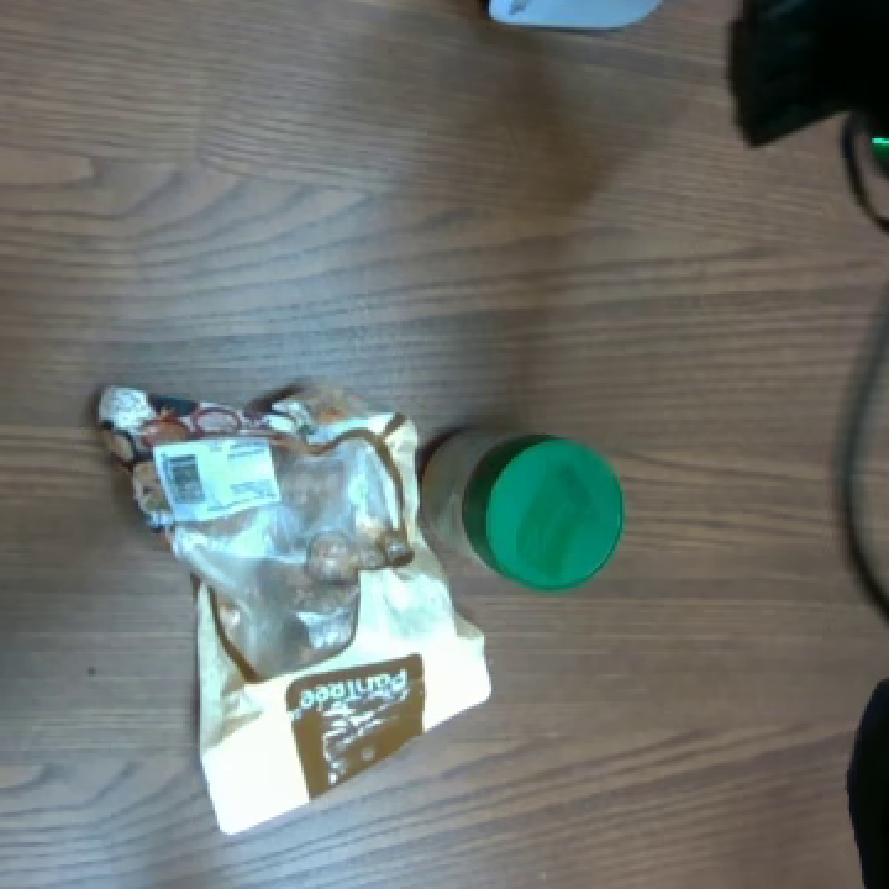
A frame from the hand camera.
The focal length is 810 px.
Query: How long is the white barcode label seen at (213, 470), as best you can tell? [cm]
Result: 4.8 cm.
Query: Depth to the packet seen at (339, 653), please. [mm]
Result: 370 mm.
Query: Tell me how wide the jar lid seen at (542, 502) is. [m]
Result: 0.070 m.
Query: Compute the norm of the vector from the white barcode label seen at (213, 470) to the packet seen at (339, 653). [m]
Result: 0.103 m.
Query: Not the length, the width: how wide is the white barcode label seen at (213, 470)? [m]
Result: 0.034 m.
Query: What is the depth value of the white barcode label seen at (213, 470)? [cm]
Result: 34.6 cm.
